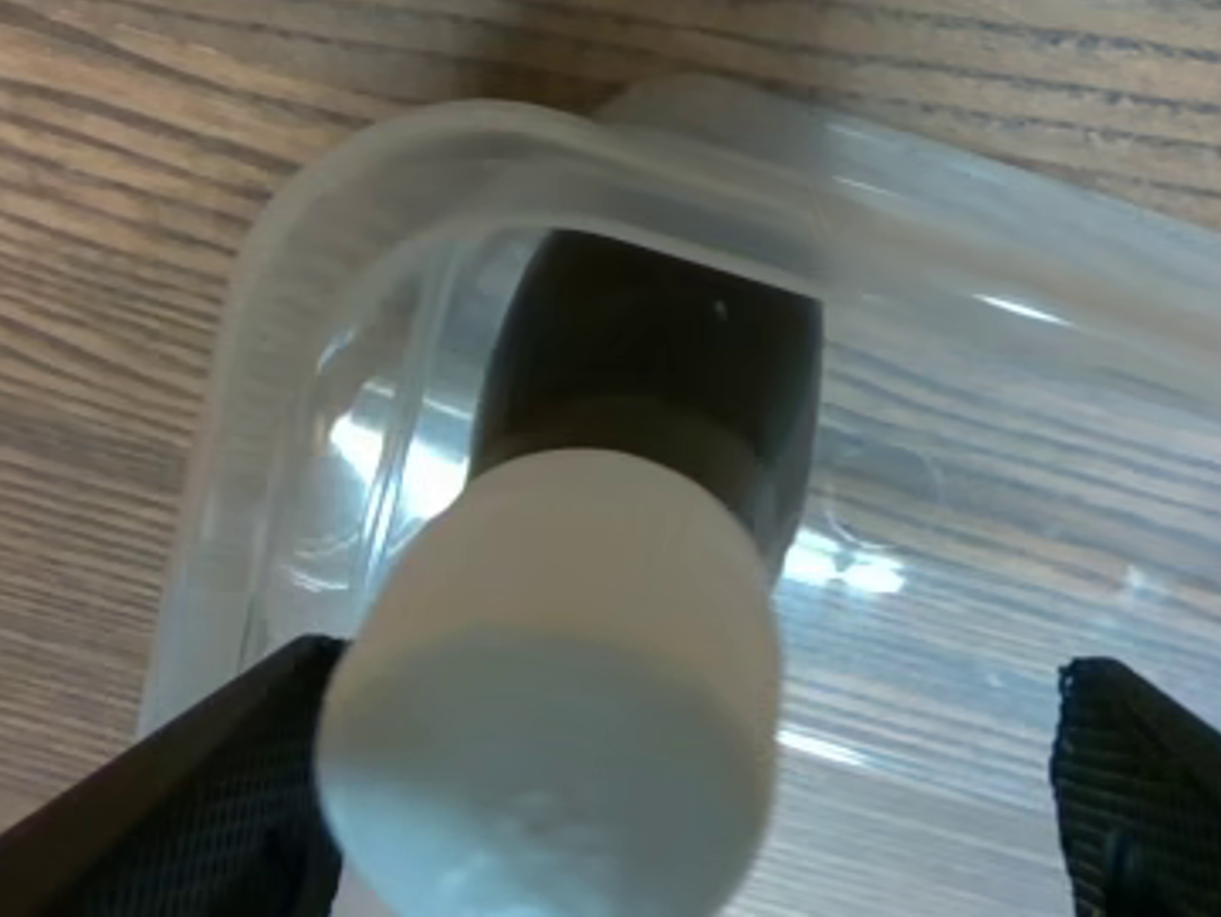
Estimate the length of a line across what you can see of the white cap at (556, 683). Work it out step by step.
Actual size ~ 2.8 cm
Edge pixels: (333, 683), (779, 683)
Size in the image = 779 - 333 = 446 px
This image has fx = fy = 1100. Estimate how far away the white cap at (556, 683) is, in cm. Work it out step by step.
Depth = focal length * actual size / size in the image = 1100 * 2.8 / 446 = 6.9 cm
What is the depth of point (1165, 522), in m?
0.188
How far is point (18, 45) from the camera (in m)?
0.171
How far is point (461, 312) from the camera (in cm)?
18.2
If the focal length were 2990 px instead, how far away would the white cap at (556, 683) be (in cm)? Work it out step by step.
Depth = focal length * actual size / size in the image = 2990 * 2.8 / 446 = 18.8 cm
